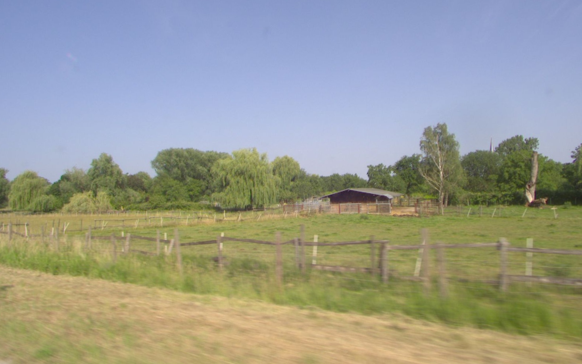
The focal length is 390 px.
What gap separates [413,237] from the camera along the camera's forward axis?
3000 centimetres

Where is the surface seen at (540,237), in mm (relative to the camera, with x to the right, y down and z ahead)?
(18269, 3932, 27847)

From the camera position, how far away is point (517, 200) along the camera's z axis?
63.8m

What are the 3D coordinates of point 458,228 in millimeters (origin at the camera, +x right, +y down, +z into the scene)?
(15921, 4285, 36286)

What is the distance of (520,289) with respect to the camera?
27.3 feet

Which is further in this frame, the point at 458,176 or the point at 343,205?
the point at 458,176

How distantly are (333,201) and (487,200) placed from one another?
2632 centimetres

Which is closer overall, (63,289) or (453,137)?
(63,289)

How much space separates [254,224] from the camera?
158ft

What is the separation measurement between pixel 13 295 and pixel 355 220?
148 feet

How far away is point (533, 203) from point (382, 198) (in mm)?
22647

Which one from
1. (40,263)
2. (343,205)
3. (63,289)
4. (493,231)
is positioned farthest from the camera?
(343,205)

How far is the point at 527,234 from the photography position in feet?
98.3

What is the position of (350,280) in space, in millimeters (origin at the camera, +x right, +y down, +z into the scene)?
(1602, 2564, 10339)

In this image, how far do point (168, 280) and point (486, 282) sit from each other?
7.49 metres

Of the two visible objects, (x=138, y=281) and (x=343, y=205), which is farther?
(x=343, y=205)

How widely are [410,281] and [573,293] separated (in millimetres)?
3495

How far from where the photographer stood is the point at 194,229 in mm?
41107

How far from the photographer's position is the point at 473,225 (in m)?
39.2

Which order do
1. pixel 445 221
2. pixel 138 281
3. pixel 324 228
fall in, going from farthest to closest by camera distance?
pixel 445 221 > pixel 324 228 > pixel 138 281

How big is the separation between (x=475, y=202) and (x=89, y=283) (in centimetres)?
6853

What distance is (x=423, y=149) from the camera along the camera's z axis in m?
67.7

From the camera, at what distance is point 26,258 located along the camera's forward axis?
1302cm
